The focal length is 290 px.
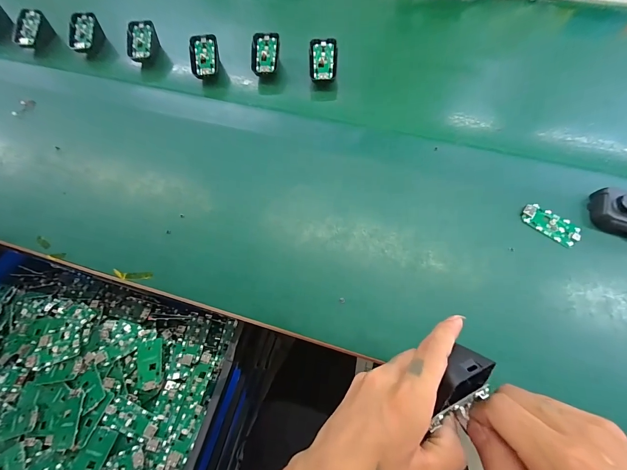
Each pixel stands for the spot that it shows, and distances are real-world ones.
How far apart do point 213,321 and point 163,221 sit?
161 millimetres

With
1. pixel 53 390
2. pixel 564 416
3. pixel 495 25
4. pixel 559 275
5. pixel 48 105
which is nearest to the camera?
pixel 564 416

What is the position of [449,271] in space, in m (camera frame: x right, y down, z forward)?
(0.157, 0.042, 0.335)

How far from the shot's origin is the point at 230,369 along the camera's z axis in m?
0.36

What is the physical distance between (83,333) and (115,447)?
0.15m

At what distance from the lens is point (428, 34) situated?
0.60 meters

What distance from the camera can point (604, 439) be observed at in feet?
0.53

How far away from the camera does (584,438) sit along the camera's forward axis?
0.16 metres

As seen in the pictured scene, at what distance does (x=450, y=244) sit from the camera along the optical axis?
13.71 inches

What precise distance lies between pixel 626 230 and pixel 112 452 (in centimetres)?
64.5

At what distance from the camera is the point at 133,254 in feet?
1.21

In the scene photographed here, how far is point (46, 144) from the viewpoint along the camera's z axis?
0.44 metres

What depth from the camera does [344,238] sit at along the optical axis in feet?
1.17

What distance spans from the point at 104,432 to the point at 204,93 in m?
0.50

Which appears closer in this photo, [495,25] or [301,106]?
[301,106]

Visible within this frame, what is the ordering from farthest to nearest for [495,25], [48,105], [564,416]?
[495,25] → [48,105] → [564,416]

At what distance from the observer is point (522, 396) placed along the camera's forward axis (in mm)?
192

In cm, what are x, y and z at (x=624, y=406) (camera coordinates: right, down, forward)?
(30.8, 17.0, 28.7)

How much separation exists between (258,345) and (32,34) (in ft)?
2.28

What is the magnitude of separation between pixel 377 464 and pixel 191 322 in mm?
331

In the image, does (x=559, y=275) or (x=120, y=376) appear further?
(x=120, y=376)

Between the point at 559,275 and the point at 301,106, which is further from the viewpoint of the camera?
the point at 301,106

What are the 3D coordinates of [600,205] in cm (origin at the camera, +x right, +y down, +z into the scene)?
(33.8, -3.5, 34.2)
